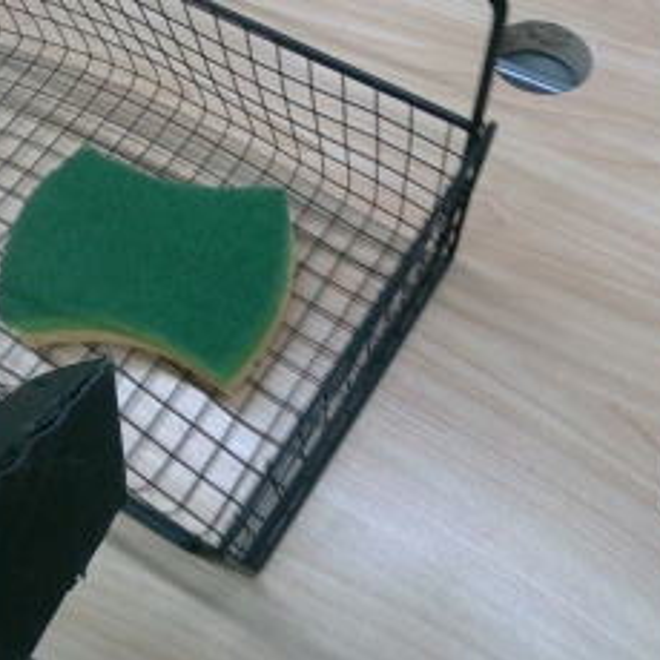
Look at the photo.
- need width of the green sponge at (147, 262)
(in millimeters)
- about 63 mm
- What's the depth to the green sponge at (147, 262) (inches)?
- about 8.6 in
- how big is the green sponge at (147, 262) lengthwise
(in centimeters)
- about 10.2 cm
